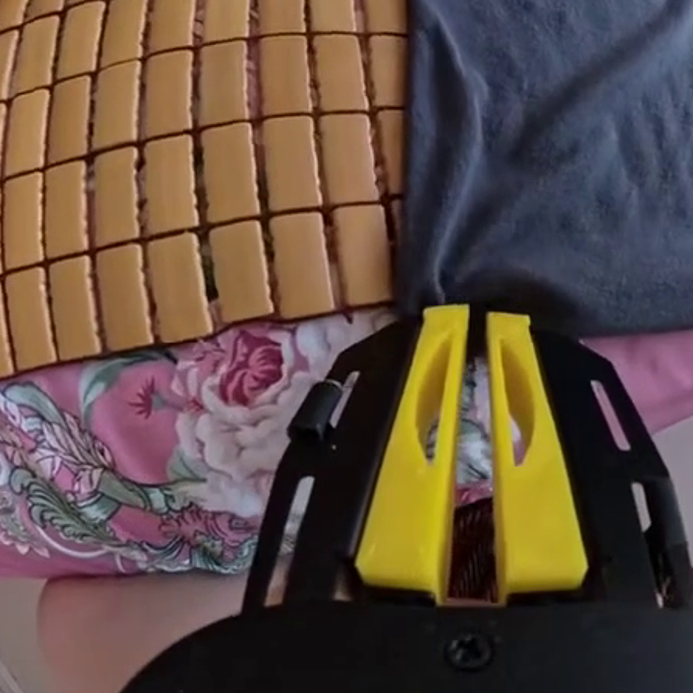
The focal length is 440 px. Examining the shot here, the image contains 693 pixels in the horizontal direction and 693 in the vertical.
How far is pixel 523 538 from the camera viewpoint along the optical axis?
6.4 cm

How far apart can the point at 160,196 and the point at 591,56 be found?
0.232 metres

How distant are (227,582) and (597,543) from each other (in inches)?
9.17

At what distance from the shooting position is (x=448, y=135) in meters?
0.180

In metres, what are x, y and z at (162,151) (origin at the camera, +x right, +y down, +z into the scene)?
(-0.085, -0.081, 0.177)

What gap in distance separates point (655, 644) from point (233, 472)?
177 millimetres

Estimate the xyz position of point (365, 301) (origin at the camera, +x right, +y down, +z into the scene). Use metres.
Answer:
(0.008, -0.019, 0.184)

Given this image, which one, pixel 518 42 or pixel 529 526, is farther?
pixel 518 42

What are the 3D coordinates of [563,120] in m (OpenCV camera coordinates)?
(0.104, -0.116, 0.182)

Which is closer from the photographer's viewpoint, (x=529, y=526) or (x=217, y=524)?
(x=529, y=526)

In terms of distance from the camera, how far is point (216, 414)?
0.189 metres

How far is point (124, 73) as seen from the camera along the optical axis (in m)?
0.174

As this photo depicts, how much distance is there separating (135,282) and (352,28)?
151mm

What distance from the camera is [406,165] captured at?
0.181 meters

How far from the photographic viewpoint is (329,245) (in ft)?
0.600

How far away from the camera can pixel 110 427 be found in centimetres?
18.9

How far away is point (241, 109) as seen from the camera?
0.176 m

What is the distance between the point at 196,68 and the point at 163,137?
0.035 metres

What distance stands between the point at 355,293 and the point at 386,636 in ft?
0.475

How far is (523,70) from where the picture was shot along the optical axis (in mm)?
180
